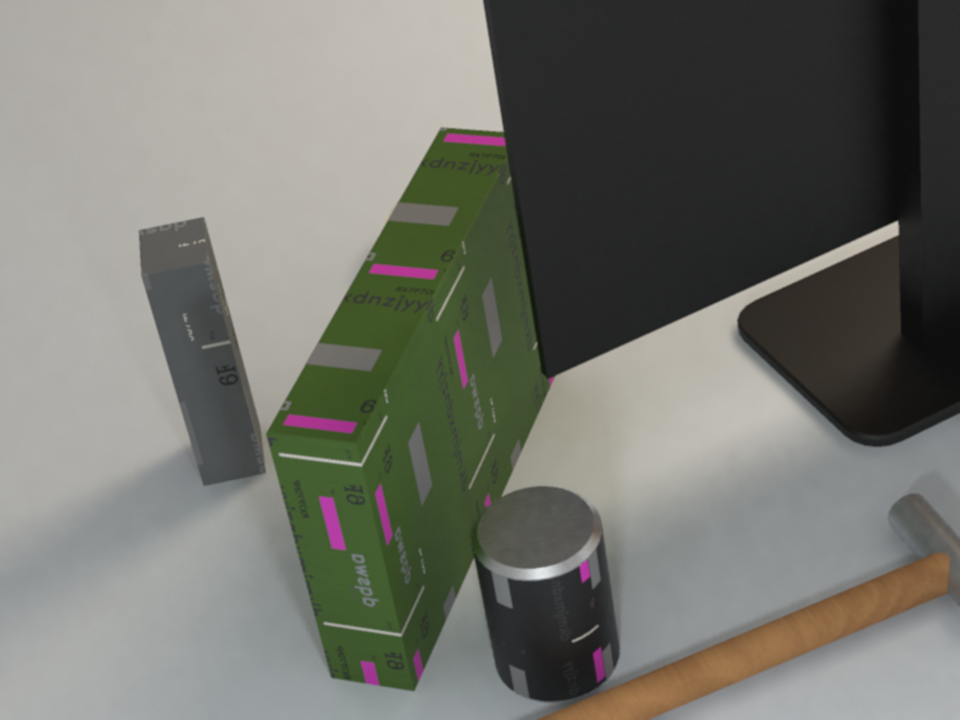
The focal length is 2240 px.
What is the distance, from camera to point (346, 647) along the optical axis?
1.309 metres

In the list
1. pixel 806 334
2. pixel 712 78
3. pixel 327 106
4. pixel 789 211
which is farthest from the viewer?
pixel 327 106

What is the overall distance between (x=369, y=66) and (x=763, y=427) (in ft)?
1.859

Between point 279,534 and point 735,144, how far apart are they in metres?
0.385

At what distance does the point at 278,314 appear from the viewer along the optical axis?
161.4 cm

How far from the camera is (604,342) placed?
1365mm

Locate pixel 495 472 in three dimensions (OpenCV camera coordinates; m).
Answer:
(0.010, 0.071, 1.417)

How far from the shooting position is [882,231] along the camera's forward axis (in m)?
1.591

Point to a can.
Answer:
[546, 593]

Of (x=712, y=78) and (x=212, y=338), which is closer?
(x=712, y=78)

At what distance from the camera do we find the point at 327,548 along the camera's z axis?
4.119 ft

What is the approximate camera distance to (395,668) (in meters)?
1.308

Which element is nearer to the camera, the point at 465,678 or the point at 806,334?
the point at 465,678

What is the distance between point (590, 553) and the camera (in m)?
1.235

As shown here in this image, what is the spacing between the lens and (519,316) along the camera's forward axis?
1.431 meters

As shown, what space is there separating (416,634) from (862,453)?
317 mm

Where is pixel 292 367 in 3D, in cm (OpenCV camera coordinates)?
(-13.1, 0.5, 156.5)

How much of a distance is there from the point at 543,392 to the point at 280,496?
189 mm
